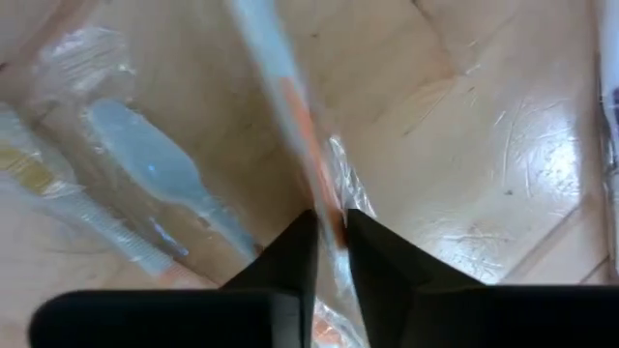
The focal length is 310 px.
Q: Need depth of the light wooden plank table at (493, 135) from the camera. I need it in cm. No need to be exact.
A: 10 centimetres
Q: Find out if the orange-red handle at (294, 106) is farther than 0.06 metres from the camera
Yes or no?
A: yes
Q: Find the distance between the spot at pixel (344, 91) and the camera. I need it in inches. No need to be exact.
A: 3 inches
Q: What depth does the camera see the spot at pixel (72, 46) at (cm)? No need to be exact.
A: 7 centimetres
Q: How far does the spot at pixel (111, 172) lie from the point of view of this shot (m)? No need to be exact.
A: 0.08 metres
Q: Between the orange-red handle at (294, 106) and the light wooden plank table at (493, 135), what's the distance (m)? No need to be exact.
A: 0.07 metres
